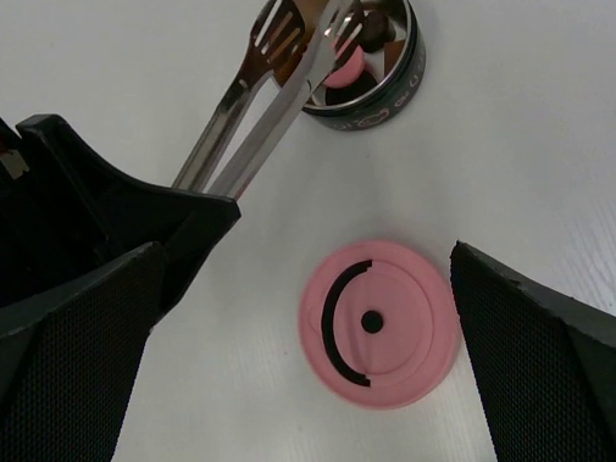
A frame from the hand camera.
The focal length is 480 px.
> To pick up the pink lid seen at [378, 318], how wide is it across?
12.1 cm.
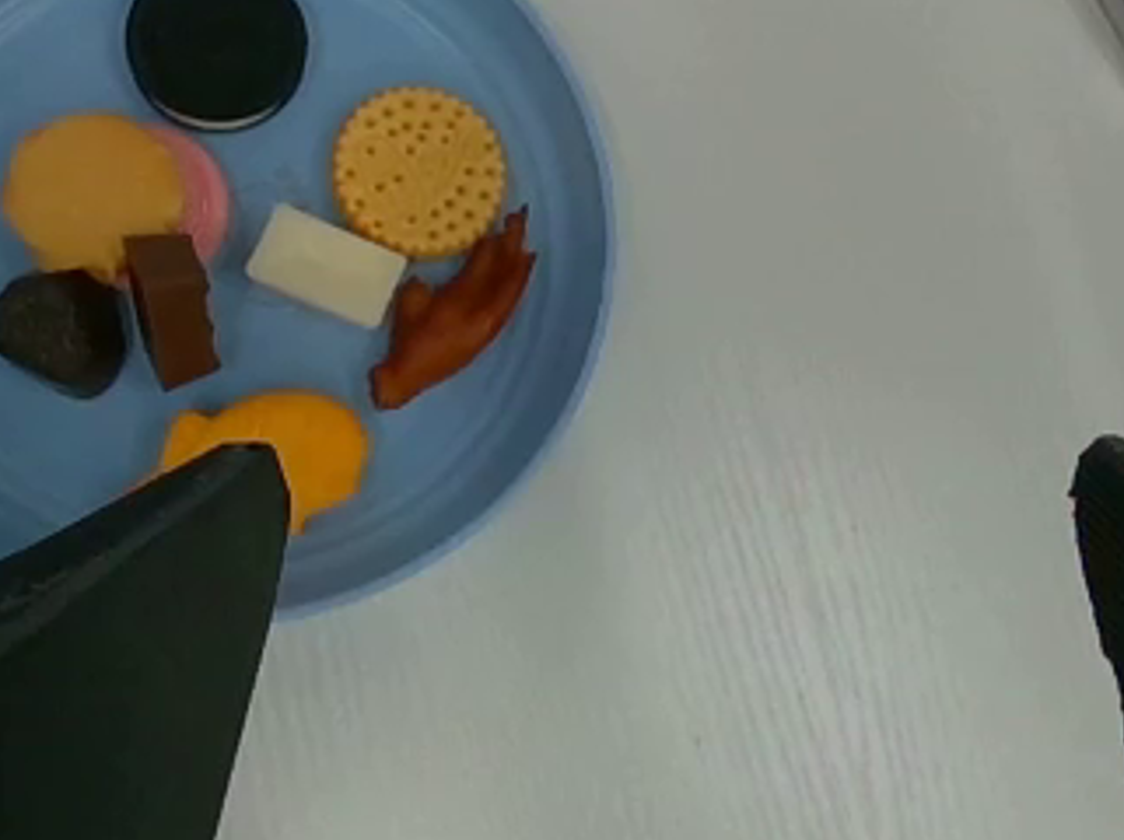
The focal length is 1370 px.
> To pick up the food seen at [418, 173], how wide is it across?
4.6 cm.
